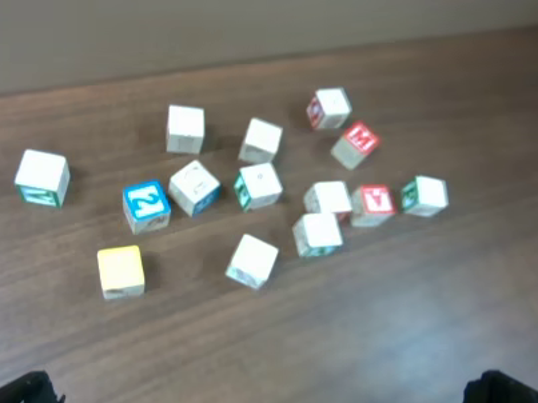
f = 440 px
Operator: Would the gripper's fingertips need to travel more than 20 centimetres in a straight line to reach the green-faced bird cube at (425, 191)? Answer yes or no.
Robot: Yes
Operator: From the camera's viewpoint, is the yellow end cube at (120, 260) to the left of the gripper? Answer yes or no.
Robot: Yes
Operator: From the viewpoint of the camera, is the pale wooden cube at (43, 175) to the right or left of the green-faced bird cube at (425, 191)?
Robot: Left
Operator: To get to the yellow end cube at (120, 260), what vertical direction in the photo does the pale wooden cube at (43, 175) need to move in?
Robot: Down
